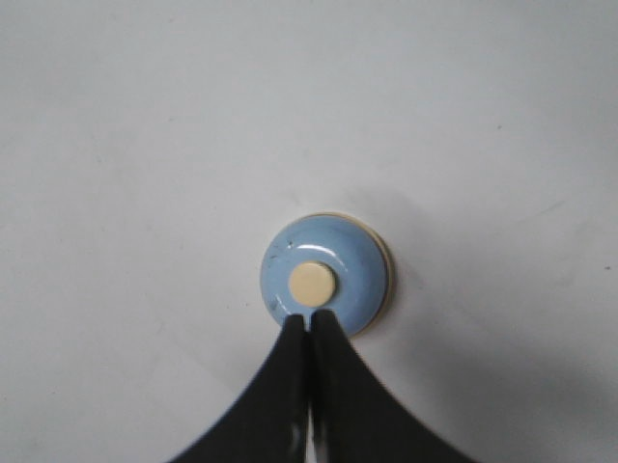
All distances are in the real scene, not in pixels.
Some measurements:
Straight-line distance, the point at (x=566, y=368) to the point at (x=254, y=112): 0.194 meters.
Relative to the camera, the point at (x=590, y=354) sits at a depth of 0.218 meters.
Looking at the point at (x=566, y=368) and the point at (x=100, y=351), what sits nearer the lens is the point at (x=566, y=368).
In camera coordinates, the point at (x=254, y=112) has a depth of 0.248 meters.
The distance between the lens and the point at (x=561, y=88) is 0.222 meters.
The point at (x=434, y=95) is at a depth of 0.232 meters.
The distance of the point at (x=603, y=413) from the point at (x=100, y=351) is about 0.250 meters.
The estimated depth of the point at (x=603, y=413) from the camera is 0.217 meters.
